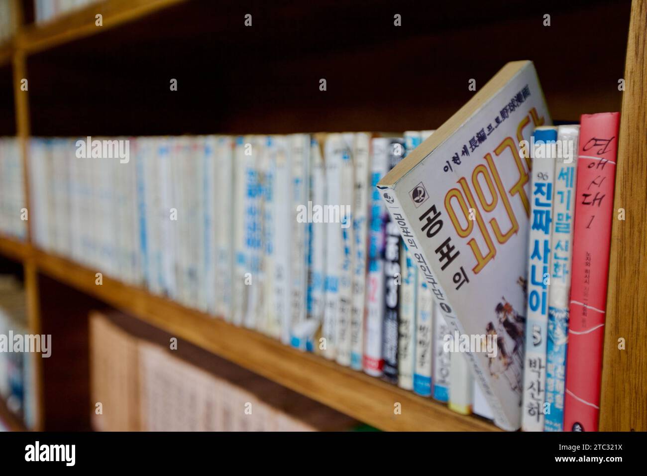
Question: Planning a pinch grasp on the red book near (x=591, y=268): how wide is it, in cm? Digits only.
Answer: 2.1

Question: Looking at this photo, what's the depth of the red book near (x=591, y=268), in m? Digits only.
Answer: 0.436

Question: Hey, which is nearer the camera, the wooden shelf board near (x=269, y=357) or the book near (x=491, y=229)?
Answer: book

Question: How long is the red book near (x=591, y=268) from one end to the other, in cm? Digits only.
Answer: 20.0

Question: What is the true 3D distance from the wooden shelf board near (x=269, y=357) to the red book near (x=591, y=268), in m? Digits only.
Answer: 0.294

